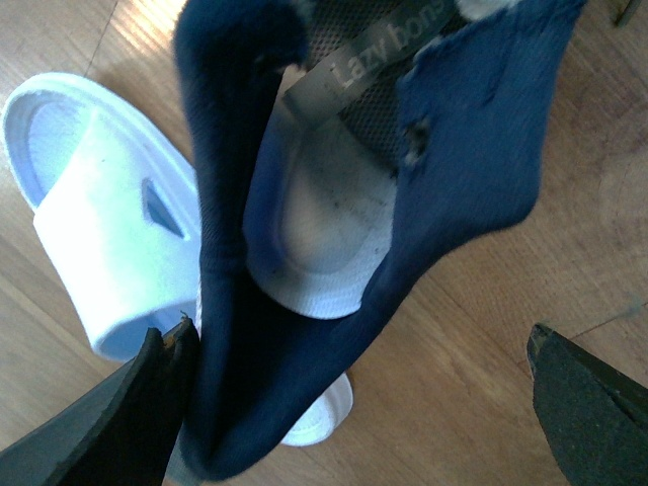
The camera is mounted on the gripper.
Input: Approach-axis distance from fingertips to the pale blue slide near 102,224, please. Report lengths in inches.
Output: 3.4
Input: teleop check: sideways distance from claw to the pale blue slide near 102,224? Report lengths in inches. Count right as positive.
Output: -4.3
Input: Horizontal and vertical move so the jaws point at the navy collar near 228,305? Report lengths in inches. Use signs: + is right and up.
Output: (-1.2, 0.4)
